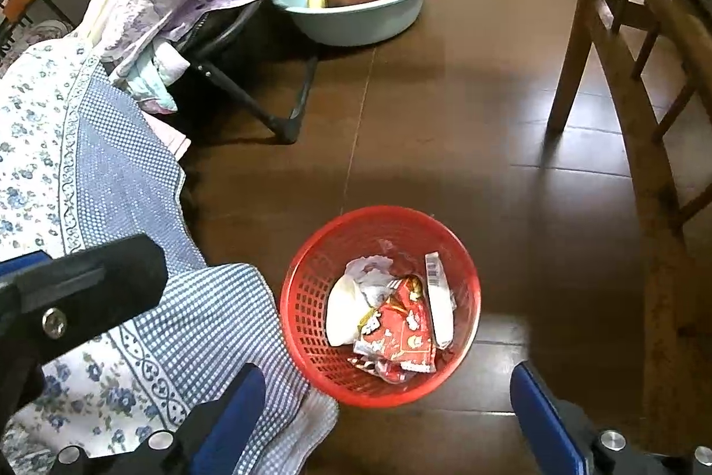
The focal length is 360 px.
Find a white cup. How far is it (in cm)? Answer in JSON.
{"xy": [343, 313], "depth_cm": 44.3}
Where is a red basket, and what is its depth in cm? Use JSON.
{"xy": [381, 305], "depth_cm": 39.4}
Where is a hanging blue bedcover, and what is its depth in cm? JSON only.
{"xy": [95, 202], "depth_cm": 28.5}
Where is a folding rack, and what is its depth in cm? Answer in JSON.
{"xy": [236, 94], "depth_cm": 52.7}
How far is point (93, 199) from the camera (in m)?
0.28
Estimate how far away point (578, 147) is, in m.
0.56
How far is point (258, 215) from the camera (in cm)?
64.3
